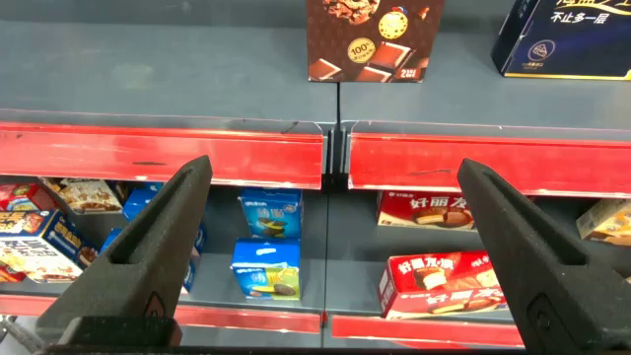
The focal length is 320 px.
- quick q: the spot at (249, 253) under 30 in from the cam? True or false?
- True.
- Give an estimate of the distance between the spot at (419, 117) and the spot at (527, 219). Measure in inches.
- That's roughly 4.7 in.
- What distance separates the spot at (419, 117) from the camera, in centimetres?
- 20.0 cm or so.
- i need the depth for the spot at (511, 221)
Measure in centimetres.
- 9.1 cm.
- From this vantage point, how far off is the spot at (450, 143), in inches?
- Roughly 7.7 in from the viewpoint.
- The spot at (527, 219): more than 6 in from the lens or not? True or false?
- False.
